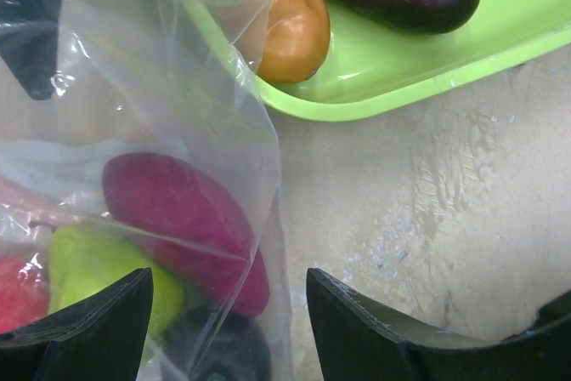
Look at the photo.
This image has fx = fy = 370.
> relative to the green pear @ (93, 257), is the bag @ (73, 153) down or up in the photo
up
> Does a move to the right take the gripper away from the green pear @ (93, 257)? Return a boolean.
true
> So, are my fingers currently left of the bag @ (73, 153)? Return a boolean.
false
